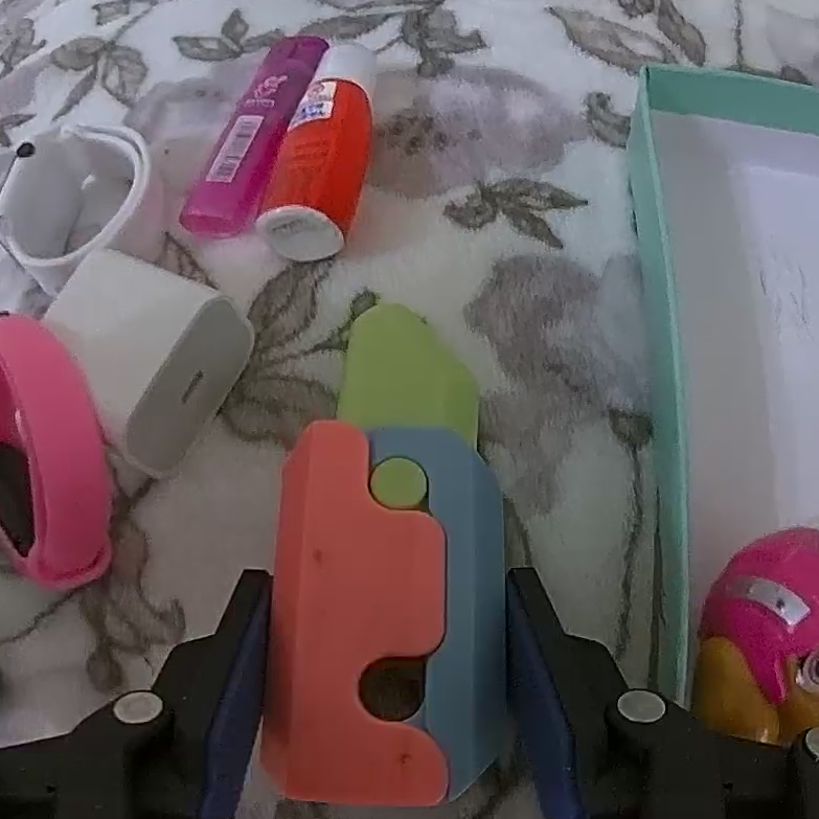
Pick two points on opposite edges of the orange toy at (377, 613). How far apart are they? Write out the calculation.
True size ≈ 3.0 cm
Edge pixels: (272, 611), (443, 615)
Size in the image = √((443 - 272)² + (615 - 611)²) = 171 px
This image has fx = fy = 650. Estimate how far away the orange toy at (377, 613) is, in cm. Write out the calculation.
Distance from the camera = focal length × true size / size in the image = 650 × 3.0 / 171 = 11.4 cm
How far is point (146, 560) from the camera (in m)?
0.144
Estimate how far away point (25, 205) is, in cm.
16.3
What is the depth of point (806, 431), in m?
0.128
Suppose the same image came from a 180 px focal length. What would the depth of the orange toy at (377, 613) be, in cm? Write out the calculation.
Distance from the camera = focal length × true size / size in the image = 180 × 3.0 / 171 = 3.2 cm
